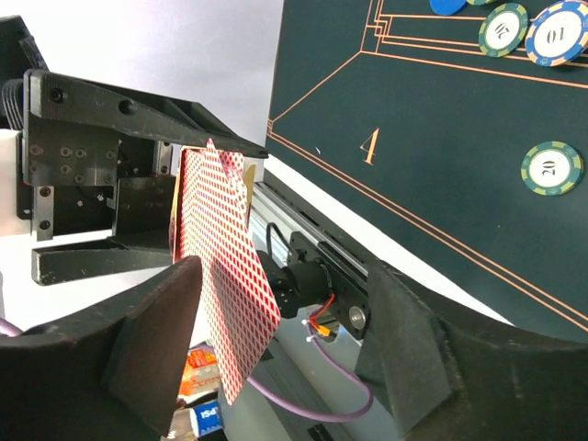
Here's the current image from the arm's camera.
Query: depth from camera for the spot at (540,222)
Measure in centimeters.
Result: Roughly 28.1 centimeters
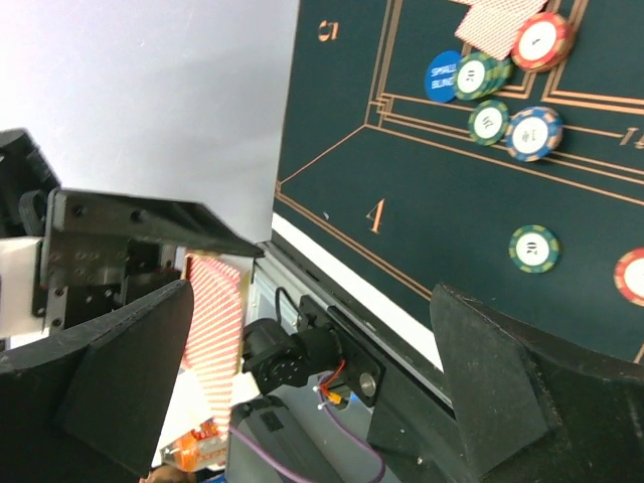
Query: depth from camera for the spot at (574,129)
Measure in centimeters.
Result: Roughly 29.8 centimeters
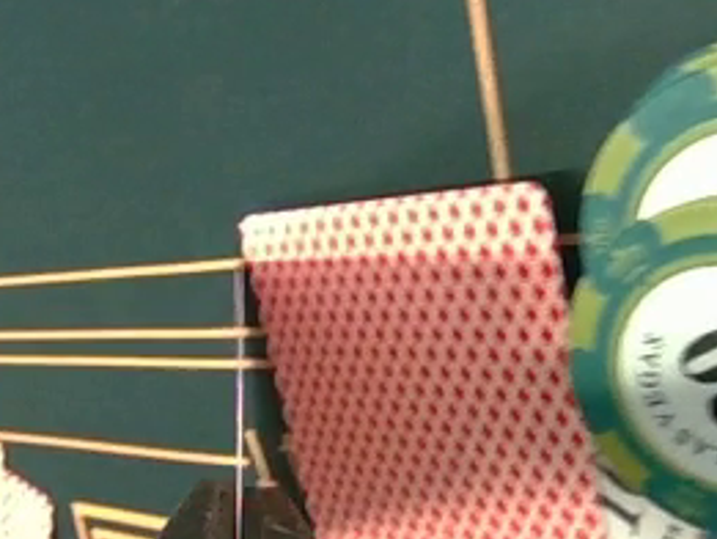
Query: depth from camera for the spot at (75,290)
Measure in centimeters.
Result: Roughly 23.1 centimeters
